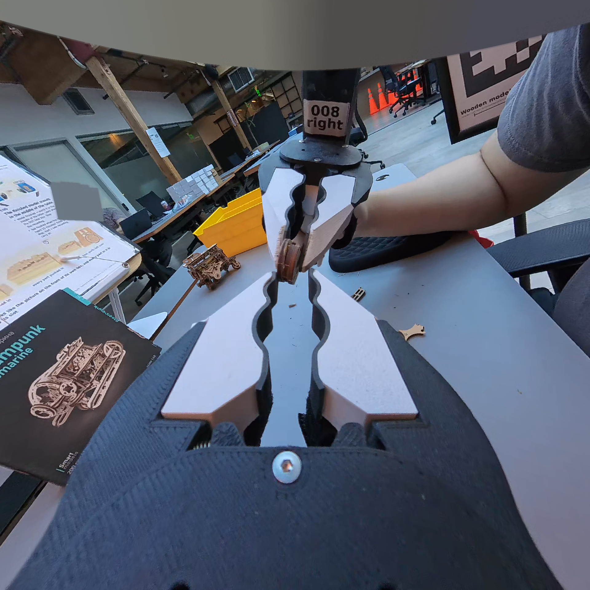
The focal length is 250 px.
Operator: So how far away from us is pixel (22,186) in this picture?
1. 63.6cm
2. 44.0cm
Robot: 2
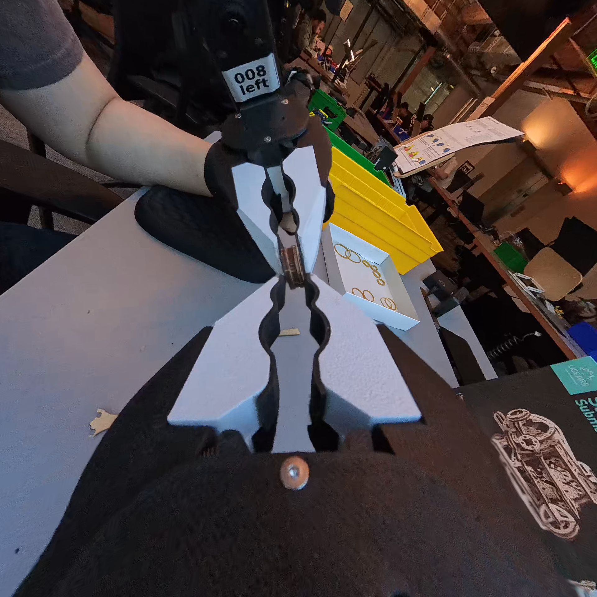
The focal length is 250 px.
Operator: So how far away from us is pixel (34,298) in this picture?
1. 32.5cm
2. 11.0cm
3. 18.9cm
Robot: 3
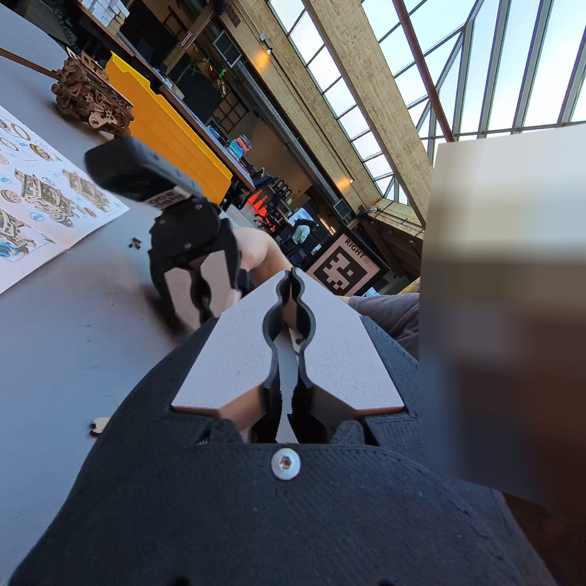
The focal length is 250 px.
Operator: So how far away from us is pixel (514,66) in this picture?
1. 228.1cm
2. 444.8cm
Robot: 2
